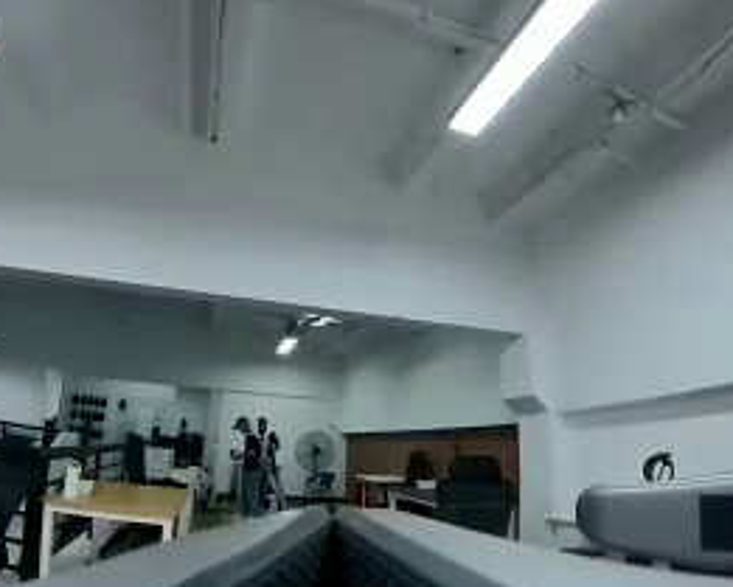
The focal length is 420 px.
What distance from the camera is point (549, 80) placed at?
2334 millimetres

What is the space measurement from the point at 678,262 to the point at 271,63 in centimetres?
271.1

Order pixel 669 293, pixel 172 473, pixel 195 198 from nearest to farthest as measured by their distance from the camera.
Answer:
pixel 669 293
pixel 195 198
pixel 172 473

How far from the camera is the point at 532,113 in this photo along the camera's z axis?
2601 mm

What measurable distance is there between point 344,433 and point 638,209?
151.66 inches

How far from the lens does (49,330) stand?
399.2 cm

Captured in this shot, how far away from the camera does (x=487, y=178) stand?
327.1 centimetres

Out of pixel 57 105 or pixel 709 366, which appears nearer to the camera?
pixel 709 366

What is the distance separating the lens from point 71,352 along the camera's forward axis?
4020mm

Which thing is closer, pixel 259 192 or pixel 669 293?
pixel 669 293

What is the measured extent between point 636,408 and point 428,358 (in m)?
2.67

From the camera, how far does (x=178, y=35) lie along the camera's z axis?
2132mm

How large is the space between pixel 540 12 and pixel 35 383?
5560mm

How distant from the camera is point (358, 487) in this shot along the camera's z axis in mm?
4852

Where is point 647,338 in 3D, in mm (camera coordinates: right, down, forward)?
(1743, 266, 2401)

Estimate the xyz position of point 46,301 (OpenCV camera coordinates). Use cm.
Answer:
(-362.9, 7.7, 403.0)

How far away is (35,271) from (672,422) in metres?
4.00

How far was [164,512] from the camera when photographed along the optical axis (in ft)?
6.78

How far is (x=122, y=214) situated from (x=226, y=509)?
3.56m

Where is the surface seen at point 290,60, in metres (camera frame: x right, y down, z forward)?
(-0.435, -1.417, 2.351)

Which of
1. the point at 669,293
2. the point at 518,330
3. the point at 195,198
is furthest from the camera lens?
the point at 518,330

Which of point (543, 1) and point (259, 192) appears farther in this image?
point (259, 192)

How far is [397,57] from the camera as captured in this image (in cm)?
233.6
